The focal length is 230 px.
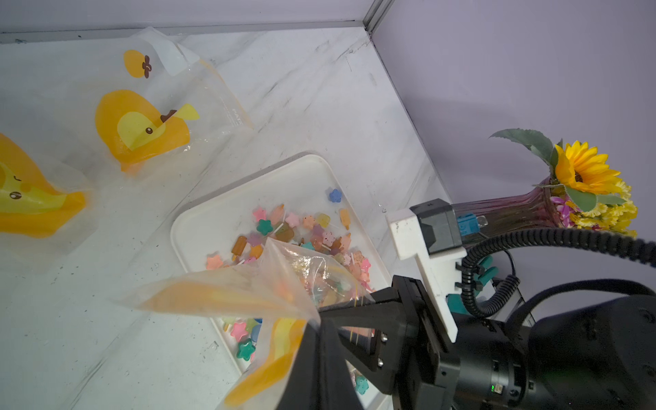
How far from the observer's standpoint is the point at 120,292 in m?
0.274

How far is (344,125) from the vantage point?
480 mm

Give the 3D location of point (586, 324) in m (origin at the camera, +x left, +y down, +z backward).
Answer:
(-0.145, 0.063, -0.126)

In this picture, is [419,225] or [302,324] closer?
[302,324]

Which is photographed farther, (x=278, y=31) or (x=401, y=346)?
(x=278, y=31)

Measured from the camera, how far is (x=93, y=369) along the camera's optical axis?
24.9cm

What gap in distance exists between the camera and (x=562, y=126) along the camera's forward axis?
16.18 inches

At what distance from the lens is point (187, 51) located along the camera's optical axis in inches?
12.74

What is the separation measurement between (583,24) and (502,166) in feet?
0.785

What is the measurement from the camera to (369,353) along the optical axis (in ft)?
0.661

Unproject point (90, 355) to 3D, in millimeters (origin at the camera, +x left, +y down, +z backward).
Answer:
(255, 157, -251)

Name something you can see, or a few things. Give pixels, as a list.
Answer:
- duck-printed ziploc bag [220, 291]

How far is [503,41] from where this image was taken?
433mm

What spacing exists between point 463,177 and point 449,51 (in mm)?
274

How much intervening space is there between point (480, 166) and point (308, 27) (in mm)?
494

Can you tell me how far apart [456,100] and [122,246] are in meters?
0.668

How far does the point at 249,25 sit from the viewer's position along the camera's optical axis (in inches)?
17.81

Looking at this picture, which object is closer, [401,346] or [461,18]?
[401,346]
